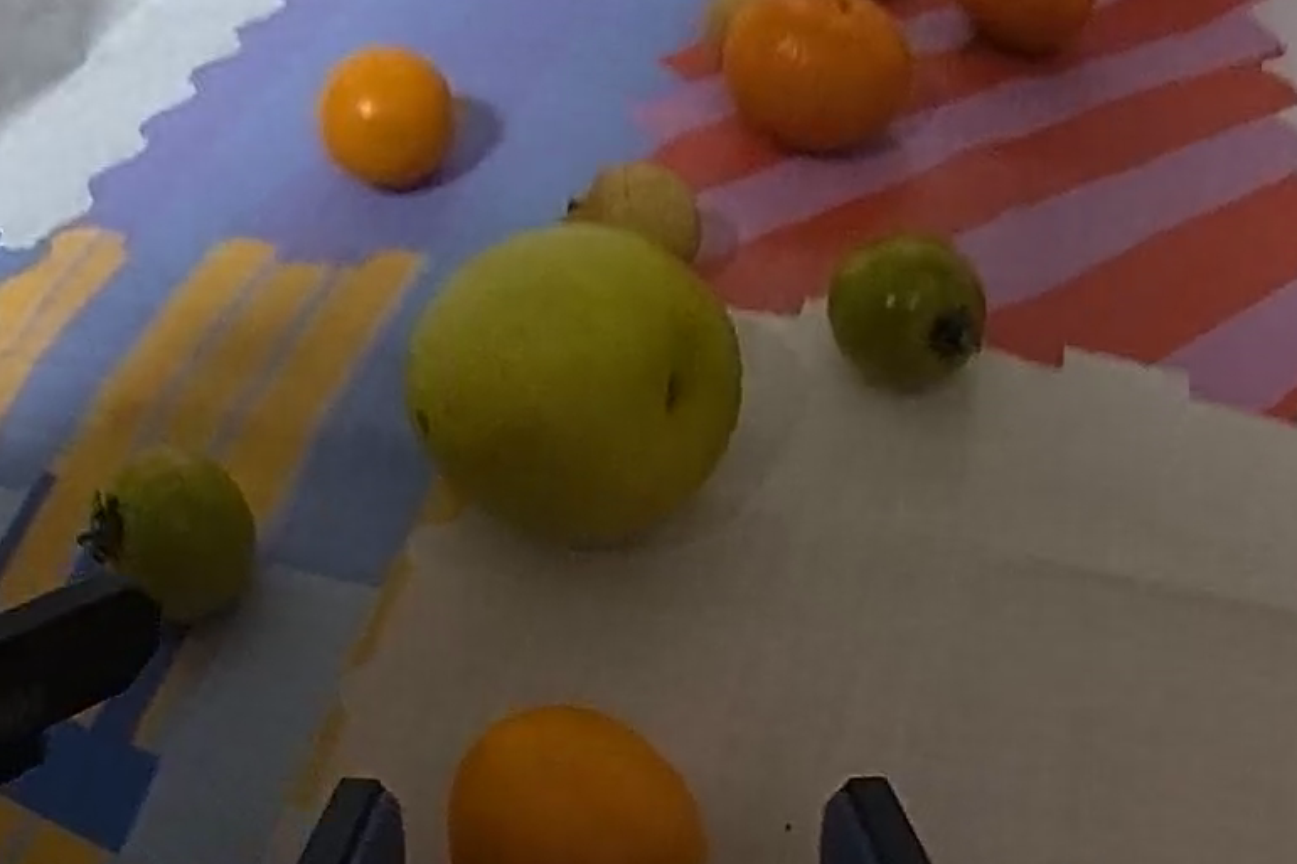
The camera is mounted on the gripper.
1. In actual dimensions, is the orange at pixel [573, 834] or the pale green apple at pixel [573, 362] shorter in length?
orange
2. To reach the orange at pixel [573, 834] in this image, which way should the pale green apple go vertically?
down
